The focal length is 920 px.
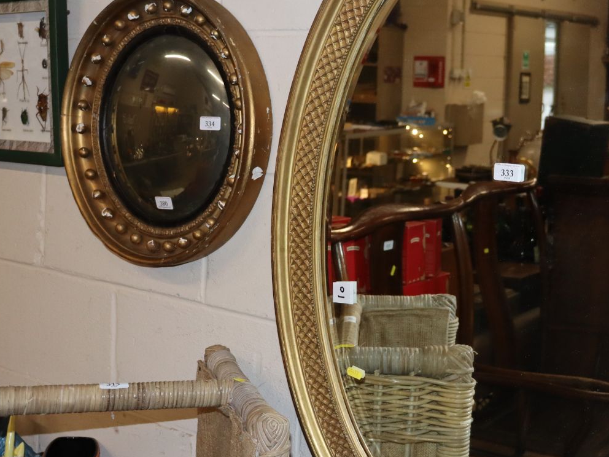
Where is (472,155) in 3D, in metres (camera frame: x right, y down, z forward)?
(0.22, -0.09, 1.17)

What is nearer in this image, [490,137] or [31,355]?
[490,137]

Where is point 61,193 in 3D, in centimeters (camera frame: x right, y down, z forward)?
(-48, -7, 188)

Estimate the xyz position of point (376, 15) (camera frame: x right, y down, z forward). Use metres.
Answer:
(0.10, -0.30, 1.29)

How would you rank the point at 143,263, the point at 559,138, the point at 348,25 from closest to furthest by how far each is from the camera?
the point at 559,138 < the point at 348,25 < the point at 143,263

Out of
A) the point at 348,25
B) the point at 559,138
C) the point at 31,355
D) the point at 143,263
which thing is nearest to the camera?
the point at 559,138

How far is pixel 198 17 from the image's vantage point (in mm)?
1525

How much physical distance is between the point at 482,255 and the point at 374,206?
192 millimetres

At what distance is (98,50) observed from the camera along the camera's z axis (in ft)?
5.54

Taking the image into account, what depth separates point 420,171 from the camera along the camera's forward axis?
1244 mm

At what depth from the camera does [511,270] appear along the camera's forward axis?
1171mm

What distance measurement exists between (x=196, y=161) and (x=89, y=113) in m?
0.29

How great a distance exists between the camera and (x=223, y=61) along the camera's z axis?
1494 mm

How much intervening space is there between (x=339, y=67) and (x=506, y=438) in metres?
0.57

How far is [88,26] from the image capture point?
177 cm

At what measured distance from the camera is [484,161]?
116cm

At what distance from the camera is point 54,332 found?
1.94 metres

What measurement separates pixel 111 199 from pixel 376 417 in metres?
0.67

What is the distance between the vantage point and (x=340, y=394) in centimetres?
136

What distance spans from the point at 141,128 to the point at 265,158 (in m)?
0.28

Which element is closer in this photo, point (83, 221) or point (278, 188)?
point (278, 188)

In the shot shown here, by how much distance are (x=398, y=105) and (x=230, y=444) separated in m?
0.55

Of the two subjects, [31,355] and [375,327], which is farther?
[31,355]
